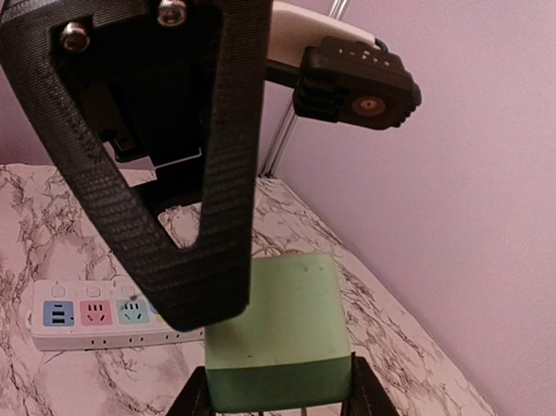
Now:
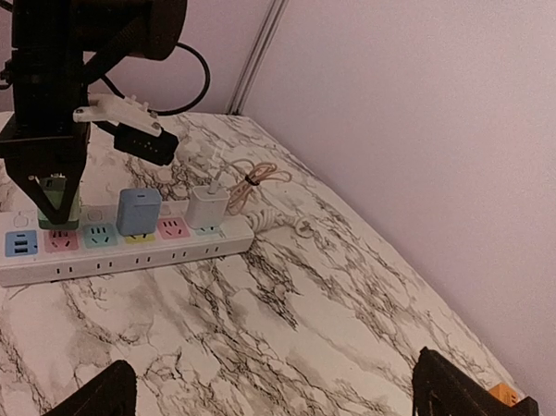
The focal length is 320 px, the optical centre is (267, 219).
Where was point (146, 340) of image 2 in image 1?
hidden
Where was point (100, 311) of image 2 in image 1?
[130, 381]
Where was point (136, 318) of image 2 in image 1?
[163, 390]
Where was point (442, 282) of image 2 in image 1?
[461, 354]
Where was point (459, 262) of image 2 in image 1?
[478, 335]
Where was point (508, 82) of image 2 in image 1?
[534, 155]
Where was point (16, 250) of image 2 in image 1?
[53, 320]
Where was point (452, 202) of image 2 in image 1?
[475, 277]
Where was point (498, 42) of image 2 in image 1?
[525, 113]
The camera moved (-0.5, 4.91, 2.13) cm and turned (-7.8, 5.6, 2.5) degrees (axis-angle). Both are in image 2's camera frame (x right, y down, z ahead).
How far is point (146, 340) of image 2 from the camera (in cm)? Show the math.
Same point in image 1: hidden, so can't triangulate
Estimated depth ≈ 26.4 cm
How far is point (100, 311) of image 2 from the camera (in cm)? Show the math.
Same point in image 1: (130, 381)
Lens distortion: too large to triangulate
Estimated depth ≈ 26.5 cm
